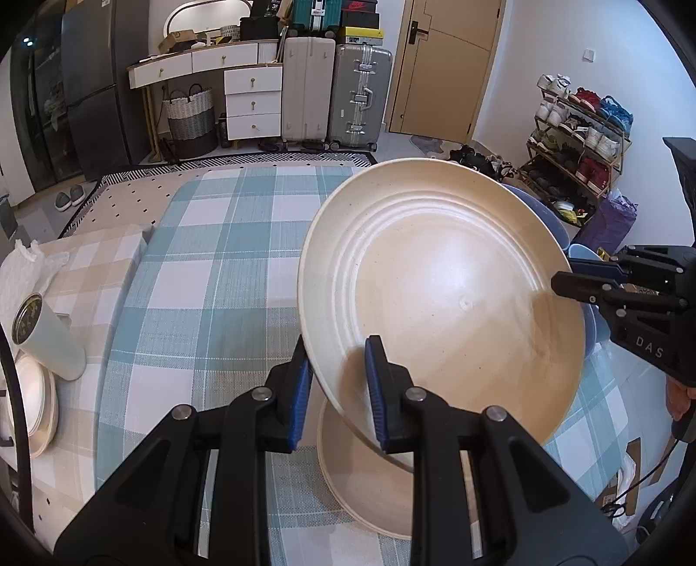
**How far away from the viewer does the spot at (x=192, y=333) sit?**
297 millimetres

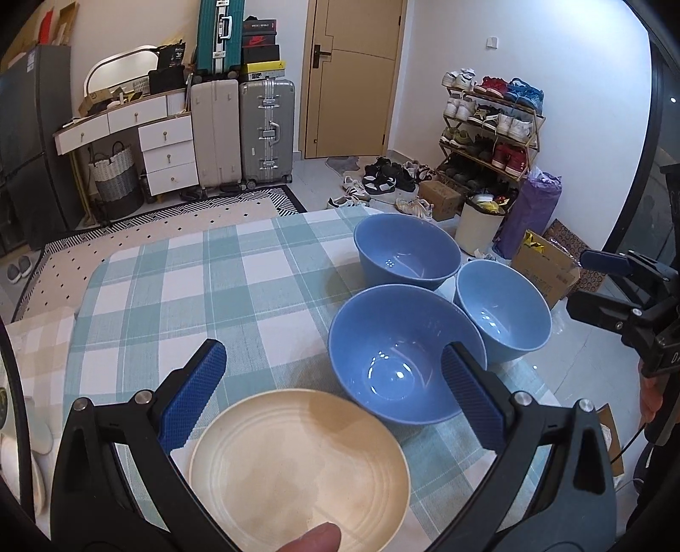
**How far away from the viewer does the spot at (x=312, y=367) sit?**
372 millimetres

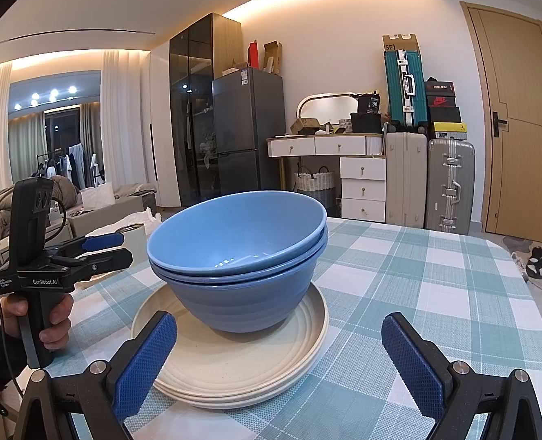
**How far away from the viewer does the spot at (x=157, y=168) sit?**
3508 millimetres

